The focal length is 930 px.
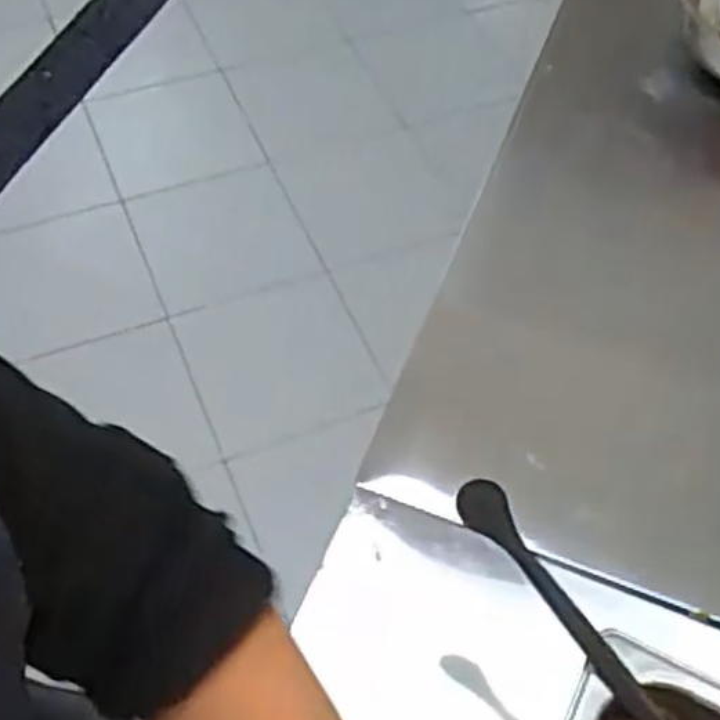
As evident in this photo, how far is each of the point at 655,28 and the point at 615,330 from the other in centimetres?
61.2

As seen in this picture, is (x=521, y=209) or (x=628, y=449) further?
(x=628, y=449)

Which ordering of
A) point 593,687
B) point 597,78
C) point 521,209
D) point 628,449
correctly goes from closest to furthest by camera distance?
point 593,687, point 597,78, point 521,209, point 628,449

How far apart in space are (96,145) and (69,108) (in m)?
0.10

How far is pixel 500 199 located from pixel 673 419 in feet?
1.39

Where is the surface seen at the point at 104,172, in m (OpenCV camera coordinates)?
(-0.527, -0.388, 1.899)

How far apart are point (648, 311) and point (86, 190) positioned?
1.11 m

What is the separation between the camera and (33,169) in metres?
1.88

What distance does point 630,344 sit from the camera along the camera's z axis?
1.37m

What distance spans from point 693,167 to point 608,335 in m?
0.51

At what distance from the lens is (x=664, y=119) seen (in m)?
0.90

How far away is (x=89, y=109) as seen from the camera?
194.8 centimetres

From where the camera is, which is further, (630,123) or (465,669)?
(630,123)

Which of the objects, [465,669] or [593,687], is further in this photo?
[465,669]

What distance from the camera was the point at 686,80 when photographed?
866 millimetres

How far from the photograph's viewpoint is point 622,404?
4.707 feet

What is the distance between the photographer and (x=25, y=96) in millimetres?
1951

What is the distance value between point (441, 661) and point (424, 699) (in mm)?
28

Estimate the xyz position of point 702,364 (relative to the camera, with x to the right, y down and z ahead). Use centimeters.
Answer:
(49.4, 0.5, 135.6)

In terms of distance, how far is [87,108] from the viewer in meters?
1.95

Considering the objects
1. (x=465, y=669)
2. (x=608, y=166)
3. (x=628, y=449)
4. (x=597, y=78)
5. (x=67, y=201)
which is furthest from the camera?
(x=67, y=201)

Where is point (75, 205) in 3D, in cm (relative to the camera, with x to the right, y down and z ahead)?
(-56.9, -31.0, 183.9)

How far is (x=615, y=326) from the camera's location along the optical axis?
1.40m
